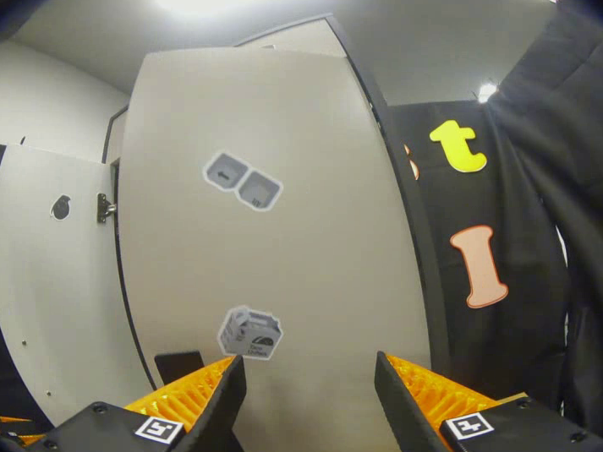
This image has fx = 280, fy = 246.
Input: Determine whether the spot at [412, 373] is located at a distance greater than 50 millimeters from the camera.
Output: Yes.
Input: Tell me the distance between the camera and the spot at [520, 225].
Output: Approximately 764 millimeters.
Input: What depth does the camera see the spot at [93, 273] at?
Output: Approximately 369 millimeters.
